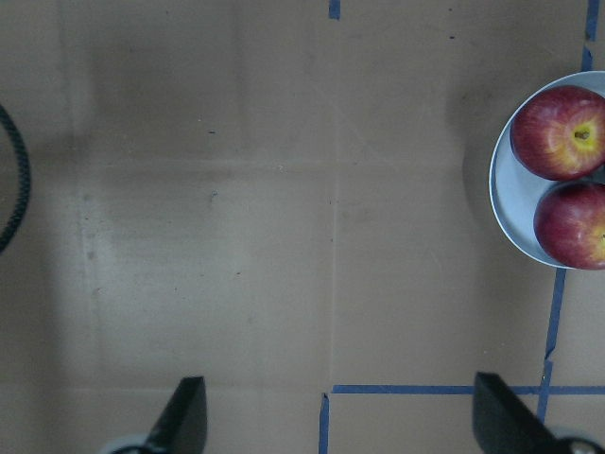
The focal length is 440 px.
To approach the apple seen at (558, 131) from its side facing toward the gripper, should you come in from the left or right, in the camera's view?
left
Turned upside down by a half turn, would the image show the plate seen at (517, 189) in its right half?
no
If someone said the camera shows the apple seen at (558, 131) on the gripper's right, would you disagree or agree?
agree
